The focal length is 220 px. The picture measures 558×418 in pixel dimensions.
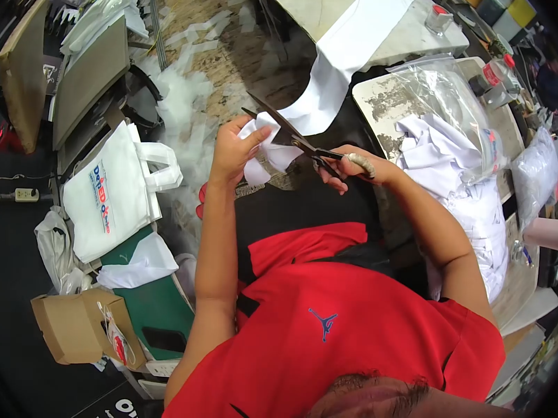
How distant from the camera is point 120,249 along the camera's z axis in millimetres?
512

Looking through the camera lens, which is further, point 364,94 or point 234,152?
point 364,94

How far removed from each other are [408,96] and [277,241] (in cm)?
46.2

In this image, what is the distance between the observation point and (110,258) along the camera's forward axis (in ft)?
1.725

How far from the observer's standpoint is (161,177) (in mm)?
511

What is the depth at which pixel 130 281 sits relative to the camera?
19.63 inches

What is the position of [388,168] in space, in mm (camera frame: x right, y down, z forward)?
(182, -67, 322)

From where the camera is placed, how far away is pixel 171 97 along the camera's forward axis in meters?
1.301

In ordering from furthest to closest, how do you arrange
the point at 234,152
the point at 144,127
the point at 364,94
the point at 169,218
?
the point at 169,218
the point at 144,127
the point at 364,94
the point at 234,152

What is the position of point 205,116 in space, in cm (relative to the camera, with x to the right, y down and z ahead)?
(-48.4, -61.1, 127.6)

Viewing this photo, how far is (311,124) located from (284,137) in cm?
19.4

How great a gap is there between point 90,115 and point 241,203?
0.728 m

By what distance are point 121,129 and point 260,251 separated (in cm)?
50.1

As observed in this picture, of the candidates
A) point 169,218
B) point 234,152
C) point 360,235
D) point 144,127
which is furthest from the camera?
point 169,218

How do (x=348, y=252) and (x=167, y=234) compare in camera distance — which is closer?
(x=348, y=252)

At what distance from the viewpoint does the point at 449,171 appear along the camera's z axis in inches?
12.72

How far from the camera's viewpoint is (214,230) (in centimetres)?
36.1

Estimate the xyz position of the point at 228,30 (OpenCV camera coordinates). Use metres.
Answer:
(-0.374, -1.389, 1.212)

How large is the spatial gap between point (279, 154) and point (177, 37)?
6.220ft

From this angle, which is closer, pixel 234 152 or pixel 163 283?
pixel 234 152

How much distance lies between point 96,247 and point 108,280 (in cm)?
12.2

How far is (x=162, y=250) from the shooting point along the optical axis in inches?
19.36

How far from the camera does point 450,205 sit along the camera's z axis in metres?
0.338
